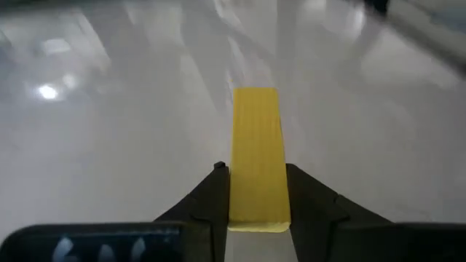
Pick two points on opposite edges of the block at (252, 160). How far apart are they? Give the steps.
Real size ≈ 2.3 cm
Edges: (231, 160), (284, 160)
Apparent size = 284 - 231 = 53 px
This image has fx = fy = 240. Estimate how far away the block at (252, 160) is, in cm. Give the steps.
Depth = focal length * real size / apparent size = 240 * 2.3 / 53 = 10.4 cm
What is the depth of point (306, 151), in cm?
15.8
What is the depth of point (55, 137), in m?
0.18
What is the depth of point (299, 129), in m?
0.17
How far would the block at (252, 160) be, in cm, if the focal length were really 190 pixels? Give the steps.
Depth = focal length * real size / apparent size = 190 * 2.3 / 53 = 8.2 cm
